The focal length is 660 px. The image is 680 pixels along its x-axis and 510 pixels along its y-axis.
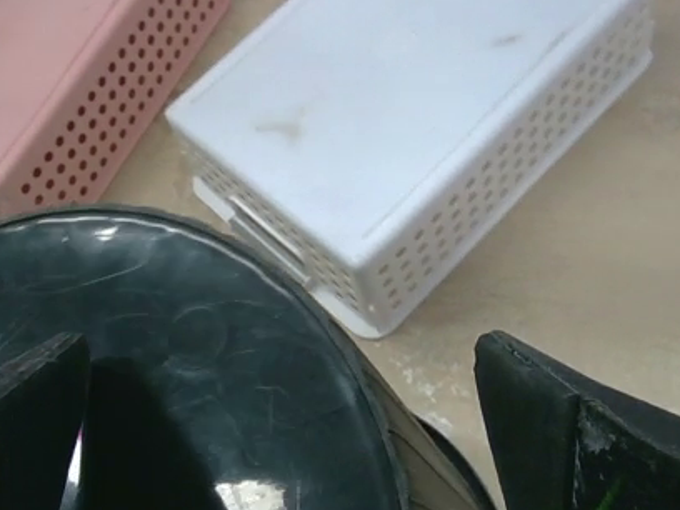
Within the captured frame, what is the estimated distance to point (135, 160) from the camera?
0.538m

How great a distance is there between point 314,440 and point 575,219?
0.349 m

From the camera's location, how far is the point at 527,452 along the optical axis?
0.394 ft

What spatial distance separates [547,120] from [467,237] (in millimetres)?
86

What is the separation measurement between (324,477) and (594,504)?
0.052m

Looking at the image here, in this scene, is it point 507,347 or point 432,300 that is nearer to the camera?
point 507,347

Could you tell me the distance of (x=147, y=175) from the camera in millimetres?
527

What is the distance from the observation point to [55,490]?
12.4 cm

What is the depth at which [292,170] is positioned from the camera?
39.5cm

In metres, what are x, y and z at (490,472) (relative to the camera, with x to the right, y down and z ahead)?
(0.085, 0.124, 0.376)

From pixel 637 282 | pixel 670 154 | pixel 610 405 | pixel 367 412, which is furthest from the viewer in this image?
pixel 670 154

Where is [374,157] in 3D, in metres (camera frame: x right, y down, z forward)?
(0.019, -0.057, 0.387)

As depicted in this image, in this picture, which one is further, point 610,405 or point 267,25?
point 267,25

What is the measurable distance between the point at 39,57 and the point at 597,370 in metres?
0.455

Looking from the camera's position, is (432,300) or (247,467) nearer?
(247,467)

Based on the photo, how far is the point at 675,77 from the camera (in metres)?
0.472

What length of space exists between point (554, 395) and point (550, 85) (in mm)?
322

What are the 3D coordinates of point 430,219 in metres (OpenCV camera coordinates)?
(0.051, -0.020, 0.380)

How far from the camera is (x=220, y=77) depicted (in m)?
0.442

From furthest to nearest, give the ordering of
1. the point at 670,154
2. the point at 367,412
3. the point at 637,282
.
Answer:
the point at 670,154 > the point at 637,282 > the point at 367,412

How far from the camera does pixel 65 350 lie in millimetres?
130

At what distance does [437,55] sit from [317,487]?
337mm

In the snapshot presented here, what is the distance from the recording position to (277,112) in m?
0.418
